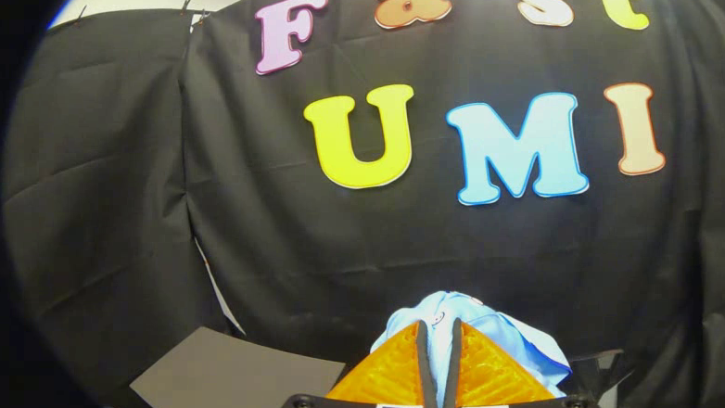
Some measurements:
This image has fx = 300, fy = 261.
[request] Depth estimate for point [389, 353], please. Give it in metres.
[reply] ~0.105 metres
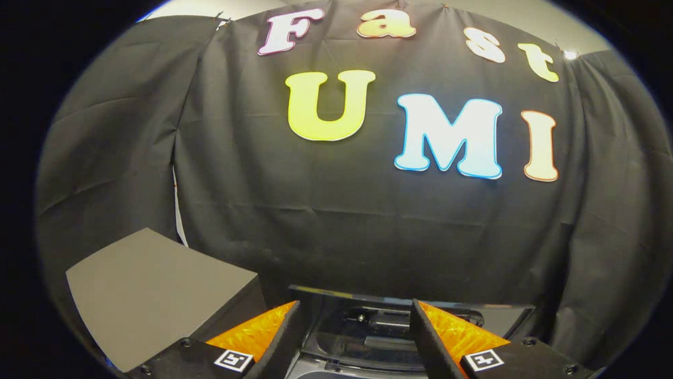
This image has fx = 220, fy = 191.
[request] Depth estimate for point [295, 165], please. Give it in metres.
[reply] ~0.785 metres
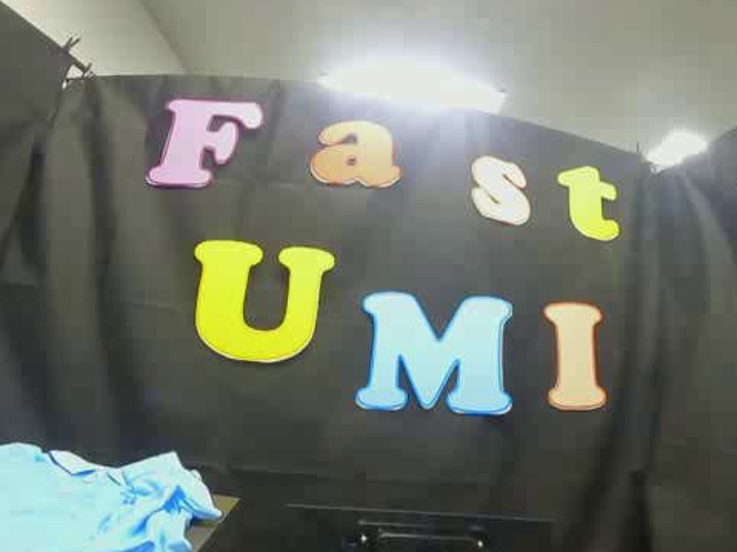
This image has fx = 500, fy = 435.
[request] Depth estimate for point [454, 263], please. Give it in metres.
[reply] ~1.239 metres
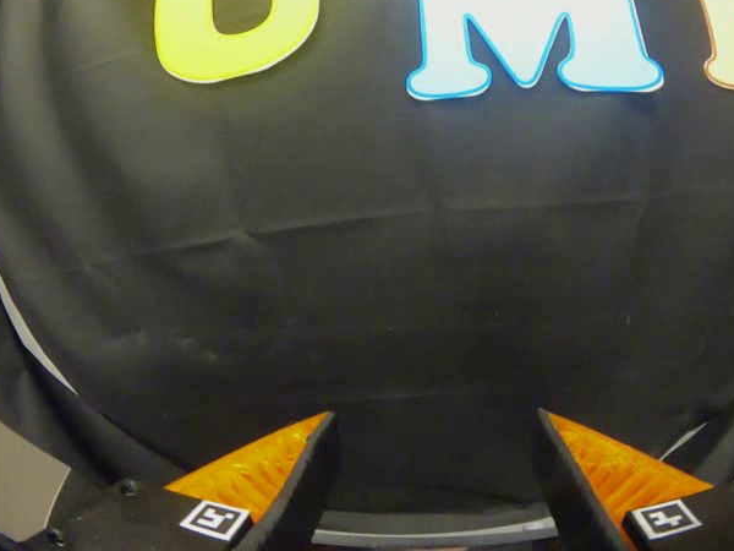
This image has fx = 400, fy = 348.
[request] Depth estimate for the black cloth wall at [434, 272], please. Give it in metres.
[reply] ~0.601 metres
